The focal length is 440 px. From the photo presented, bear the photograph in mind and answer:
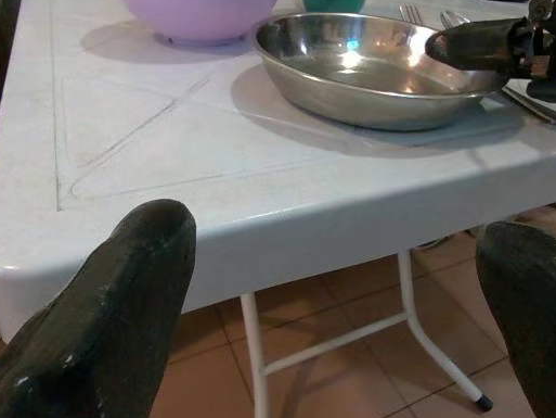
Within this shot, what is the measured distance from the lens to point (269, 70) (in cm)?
25.9

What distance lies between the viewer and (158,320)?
8.0 cm

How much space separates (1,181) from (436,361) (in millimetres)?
849

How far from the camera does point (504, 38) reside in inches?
9.52

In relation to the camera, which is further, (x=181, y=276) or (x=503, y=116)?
(x=503, y=116)

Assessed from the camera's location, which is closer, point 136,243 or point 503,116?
point 136,243

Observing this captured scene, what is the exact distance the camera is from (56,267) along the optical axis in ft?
0.493

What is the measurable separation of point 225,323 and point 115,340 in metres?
0.973

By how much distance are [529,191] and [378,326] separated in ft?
2.206

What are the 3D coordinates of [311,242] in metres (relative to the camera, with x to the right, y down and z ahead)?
(0.015, 0.014, 0.187)

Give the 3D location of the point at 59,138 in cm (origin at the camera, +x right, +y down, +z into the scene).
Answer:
(-10.5, -3.4, 21.8)

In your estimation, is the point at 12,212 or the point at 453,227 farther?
the point at 453,227

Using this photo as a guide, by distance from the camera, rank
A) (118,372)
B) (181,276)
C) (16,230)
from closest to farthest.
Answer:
(118,372), (181,276), (16,230)

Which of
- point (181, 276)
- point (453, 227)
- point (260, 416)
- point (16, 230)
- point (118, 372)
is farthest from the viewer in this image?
point (260, 416)

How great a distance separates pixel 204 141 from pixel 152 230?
14.5 centimetres

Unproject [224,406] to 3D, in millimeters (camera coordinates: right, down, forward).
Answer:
(-101, 380, 858)

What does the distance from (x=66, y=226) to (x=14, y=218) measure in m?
0.021

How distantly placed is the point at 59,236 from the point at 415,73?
24.9cm

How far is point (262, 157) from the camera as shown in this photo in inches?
8.25

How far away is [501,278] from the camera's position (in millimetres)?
85

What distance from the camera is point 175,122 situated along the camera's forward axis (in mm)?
237

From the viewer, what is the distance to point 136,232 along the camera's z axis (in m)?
0.081

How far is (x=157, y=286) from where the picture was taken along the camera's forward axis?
0.078 metres
